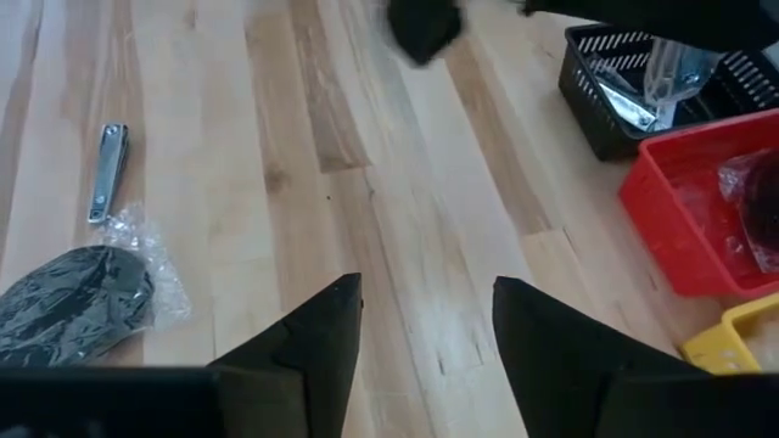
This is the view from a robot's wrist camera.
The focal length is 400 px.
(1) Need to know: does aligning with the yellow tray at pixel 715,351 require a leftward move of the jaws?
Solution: nope
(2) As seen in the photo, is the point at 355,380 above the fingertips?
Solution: nope
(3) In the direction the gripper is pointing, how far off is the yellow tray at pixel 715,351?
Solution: ~3.9 in
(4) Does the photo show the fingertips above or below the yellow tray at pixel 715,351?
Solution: above
